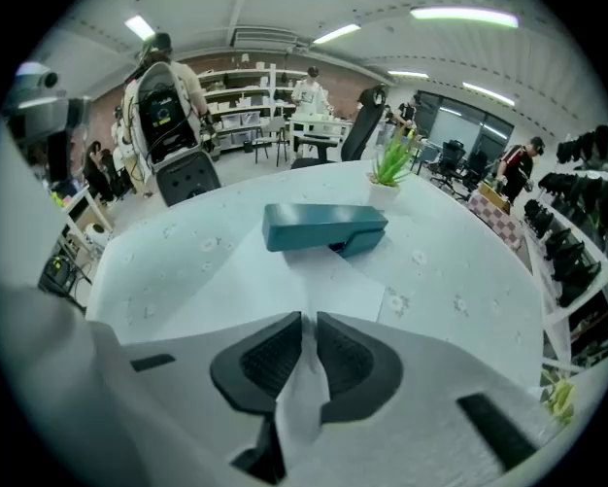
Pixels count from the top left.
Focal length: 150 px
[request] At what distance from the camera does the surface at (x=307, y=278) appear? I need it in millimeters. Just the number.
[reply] 136
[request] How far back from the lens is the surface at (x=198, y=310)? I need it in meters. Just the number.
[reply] 0.112
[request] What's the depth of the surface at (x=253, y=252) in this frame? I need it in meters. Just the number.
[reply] 0.157
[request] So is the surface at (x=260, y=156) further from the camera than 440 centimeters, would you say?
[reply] No.
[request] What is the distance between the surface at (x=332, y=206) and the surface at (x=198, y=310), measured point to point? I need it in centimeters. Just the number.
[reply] 16.0
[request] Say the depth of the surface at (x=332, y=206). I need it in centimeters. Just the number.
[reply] 13.5
